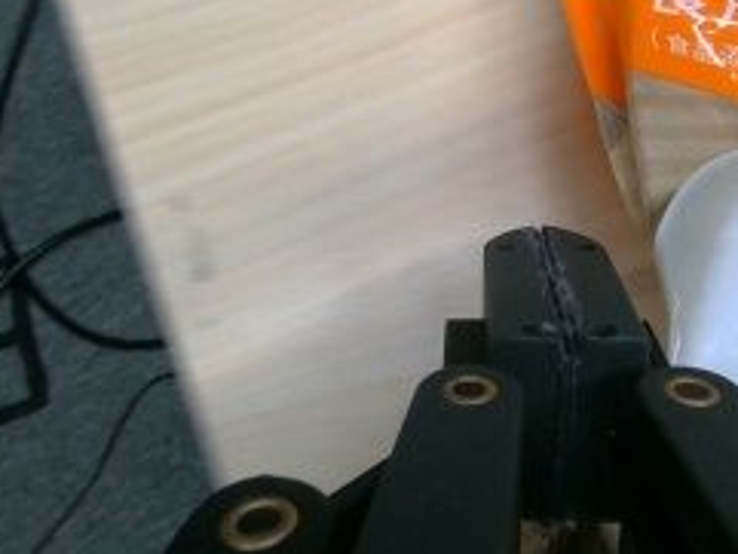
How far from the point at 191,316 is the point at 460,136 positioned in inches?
2.66

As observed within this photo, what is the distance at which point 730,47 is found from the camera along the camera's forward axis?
0.11m

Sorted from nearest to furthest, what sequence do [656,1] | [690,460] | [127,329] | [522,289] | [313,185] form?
[690,460] → [522,289] → [656,1] → [313,185] → [127,329]

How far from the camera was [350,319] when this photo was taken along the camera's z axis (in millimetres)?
135

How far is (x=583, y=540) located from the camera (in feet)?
0.27

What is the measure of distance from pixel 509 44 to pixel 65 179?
99.3 centimetres

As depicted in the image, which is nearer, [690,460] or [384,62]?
[690,460]

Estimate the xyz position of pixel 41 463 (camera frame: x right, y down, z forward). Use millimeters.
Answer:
(-406, 234, 932)

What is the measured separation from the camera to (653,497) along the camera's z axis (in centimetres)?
6.7

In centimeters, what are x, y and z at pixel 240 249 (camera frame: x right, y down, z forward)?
(-2.6, -0.6, 14.4)

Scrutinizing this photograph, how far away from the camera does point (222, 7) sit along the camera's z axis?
0.546 ft

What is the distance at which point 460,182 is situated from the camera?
0.462 ft

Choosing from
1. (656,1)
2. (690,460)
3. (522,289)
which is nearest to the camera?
(690,460)

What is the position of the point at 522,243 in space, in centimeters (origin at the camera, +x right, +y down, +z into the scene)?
(2.4, -0.5, 10.2)

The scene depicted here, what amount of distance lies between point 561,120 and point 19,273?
3.302 feet

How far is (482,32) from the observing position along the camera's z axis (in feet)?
0.50

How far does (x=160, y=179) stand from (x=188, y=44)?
0.04 metres

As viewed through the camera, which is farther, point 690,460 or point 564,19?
point 564,19

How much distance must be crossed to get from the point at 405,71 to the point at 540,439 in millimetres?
100

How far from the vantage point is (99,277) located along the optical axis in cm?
98.1

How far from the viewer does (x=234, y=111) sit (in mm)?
156

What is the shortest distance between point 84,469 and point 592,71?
925mm
